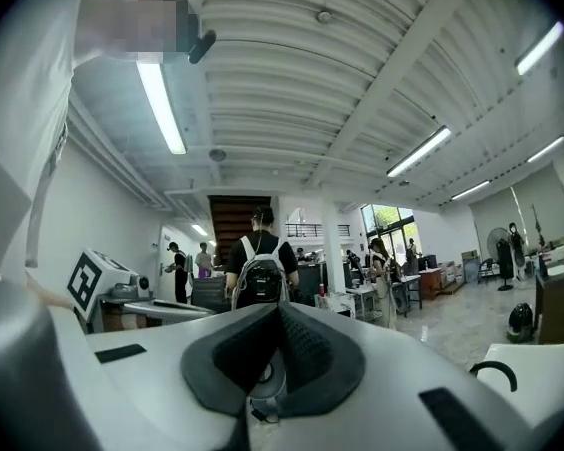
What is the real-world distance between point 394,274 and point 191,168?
3826 mm

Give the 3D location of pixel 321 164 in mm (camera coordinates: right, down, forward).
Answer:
(635, -979, 2294)

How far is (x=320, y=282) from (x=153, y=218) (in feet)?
12.387

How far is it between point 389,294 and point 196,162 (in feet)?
12.150

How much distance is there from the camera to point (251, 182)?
2.611m

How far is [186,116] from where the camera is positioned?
133.1 cm

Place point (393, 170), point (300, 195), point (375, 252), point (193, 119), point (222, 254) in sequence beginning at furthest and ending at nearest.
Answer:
point (222, 254), point (300, 195), point (375, 252), point (393, 170), point (193, 119)

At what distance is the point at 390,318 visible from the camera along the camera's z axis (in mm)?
1875

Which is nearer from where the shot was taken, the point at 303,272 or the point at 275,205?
the point at 303,272

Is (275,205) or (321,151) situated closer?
(321,151)

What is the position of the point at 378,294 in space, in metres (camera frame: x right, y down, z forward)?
(1.581, 1.124, 2.109)

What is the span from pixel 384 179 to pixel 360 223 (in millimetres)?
4678

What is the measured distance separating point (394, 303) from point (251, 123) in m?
3.311

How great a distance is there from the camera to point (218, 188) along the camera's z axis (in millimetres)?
2437

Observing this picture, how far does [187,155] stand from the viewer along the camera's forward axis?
1.943 meters

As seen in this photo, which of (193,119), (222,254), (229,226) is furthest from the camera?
(222,254)

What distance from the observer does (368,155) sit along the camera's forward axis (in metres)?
2.155

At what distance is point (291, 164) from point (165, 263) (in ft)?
12.148

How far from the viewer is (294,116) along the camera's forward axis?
5.032 ft

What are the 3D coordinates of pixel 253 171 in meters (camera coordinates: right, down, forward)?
(-0.494, -0.943, 2.523)

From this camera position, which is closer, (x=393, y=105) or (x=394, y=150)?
(x=393, y=105)

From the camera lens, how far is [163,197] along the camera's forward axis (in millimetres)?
2450

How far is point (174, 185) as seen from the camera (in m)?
2.538
